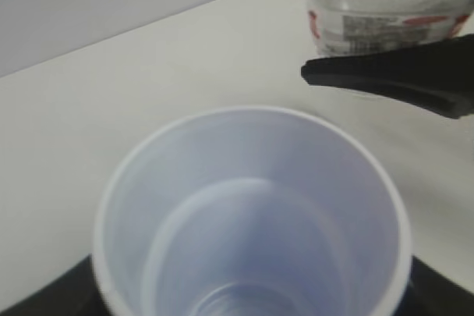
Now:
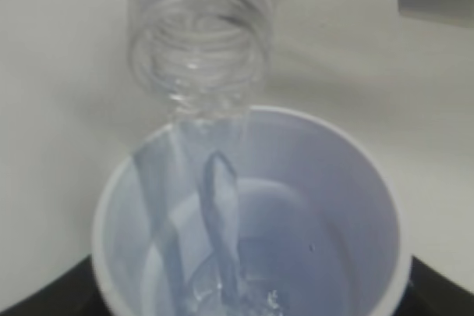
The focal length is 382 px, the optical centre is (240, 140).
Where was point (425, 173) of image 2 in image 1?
out of view
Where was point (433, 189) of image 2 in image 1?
out of view
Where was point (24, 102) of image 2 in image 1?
[138, 135]
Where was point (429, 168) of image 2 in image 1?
out of view
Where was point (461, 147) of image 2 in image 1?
out of view
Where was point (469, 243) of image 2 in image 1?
out of view
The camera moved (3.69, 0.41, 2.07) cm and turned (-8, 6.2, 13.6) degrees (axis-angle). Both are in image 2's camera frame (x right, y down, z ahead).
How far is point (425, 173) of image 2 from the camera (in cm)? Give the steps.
Same point in image 1: out of view, so can't triangulate
Estimated depth ~ 21.6 cm
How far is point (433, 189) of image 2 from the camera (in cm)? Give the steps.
Same point in image 1: out of view, so can't triangulate
Estimated depth ~ 21.0 cm
